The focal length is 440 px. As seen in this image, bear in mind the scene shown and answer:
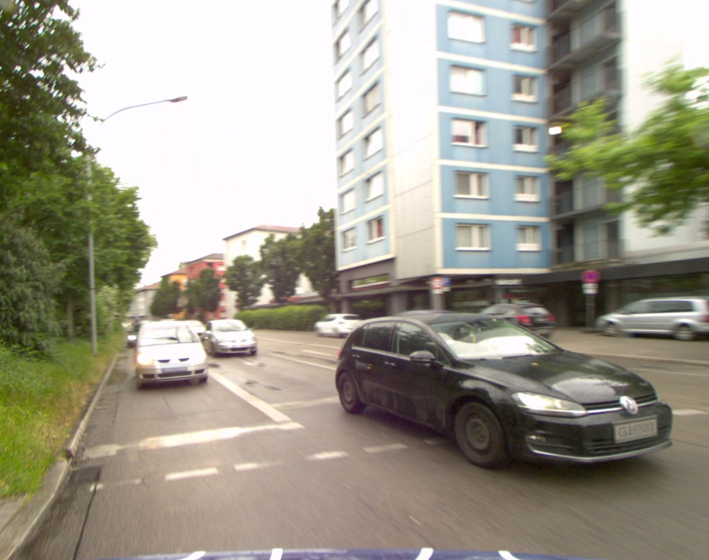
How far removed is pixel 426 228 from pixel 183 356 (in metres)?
17.7

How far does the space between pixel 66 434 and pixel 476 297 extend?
26333mm

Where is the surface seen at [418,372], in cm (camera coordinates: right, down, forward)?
(68, 107, 518)

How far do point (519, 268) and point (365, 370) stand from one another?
73.0 ft

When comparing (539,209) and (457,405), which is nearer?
(457,405)

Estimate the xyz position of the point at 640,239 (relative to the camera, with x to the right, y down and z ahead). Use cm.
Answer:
(1391, -183, 2549)

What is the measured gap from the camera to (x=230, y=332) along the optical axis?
1717 cm

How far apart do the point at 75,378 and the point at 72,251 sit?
24.3 feet

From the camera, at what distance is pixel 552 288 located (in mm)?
27671

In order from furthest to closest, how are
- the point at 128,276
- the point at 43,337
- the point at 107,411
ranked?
the point at 128,276
the point at 43,337
the point at 107,411

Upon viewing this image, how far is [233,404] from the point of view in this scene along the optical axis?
7.94m

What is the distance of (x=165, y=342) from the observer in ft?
39.1

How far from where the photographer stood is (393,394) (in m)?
5.35

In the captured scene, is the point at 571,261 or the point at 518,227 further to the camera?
the point at 571,261

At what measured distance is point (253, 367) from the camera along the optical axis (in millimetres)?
13633

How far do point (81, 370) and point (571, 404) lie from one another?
1048 centimetres

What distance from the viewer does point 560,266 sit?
27.1 m

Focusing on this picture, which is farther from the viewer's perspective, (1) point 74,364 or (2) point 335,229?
(2) point 335,229

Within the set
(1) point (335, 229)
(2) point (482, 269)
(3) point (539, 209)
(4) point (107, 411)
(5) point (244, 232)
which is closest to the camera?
(4) point (107, 411)

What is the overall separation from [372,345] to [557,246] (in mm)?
28601

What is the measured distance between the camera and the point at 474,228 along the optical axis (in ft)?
83.9

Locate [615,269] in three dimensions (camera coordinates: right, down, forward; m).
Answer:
(11.50, -0.31, 22.72)

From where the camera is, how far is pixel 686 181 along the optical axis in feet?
43.9
